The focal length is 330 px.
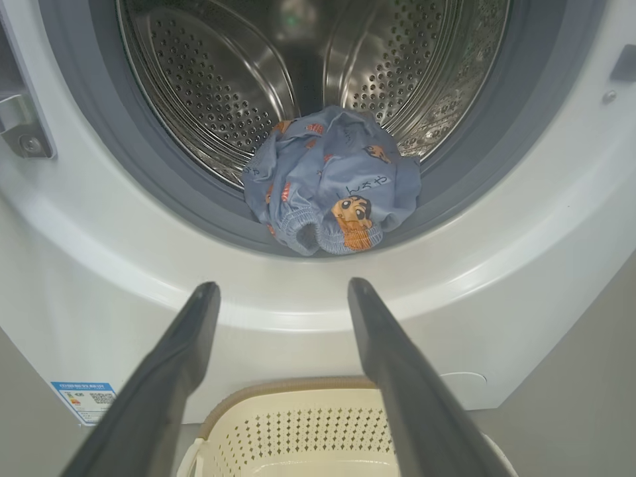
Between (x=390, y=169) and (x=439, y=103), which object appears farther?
(x=439, y=103)

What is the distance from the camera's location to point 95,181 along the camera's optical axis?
22.0 cm

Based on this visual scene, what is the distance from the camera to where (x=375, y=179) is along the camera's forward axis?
0.275 metres

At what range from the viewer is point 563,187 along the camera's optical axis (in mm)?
276

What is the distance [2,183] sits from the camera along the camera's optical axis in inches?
7.78

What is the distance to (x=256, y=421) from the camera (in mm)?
381

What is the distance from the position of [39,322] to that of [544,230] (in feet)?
1.475

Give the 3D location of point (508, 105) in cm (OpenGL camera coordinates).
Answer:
(14.1, 9.9, -24.9)

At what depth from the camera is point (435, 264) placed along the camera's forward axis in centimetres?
31.4

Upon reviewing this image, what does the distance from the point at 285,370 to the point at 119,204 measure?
0.796 feet

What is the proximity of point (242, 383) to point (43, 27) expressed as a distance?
1.165 feet

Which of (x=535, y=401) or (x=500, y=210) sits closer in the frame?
(x=500, y=210)

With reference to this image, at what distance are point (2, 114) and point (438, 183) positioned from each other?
0.307 meters

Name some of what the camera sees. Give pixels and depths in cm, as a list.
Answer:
- blue label (83, 398): 35.0 cm
- light-blue clothes (332, 179): 27.2 cm

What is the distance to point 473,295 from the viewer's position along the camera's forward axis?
318 millimetres

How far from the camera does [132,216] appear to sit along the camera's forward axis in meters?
0.243

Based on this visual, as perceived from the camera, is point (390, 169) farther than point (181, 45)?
No

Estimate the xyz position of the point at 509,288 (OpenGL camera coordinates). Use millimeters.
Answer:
(178, -46, -318)
